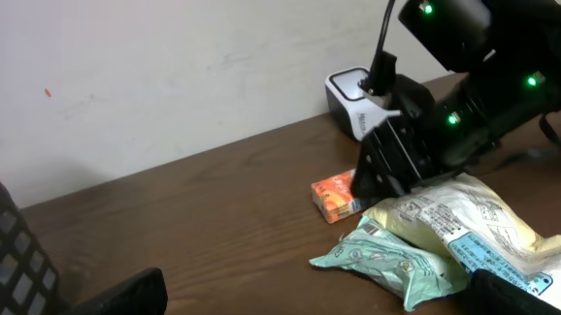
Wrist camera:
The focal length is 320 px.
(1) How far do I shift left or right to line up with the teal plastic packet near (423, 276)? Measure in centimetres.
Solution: right: 8.6cm
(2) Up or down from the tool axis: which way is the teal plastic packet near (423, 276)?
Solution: down
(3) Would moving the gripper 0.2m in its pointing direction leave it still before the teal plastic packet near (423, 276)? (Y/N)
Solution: N
